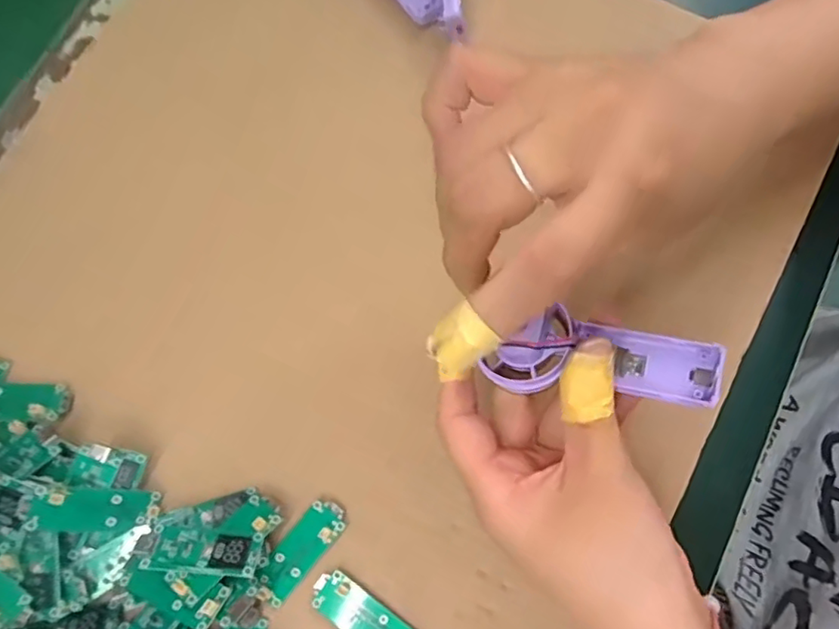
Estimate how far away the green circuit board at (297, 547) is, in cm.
26.6
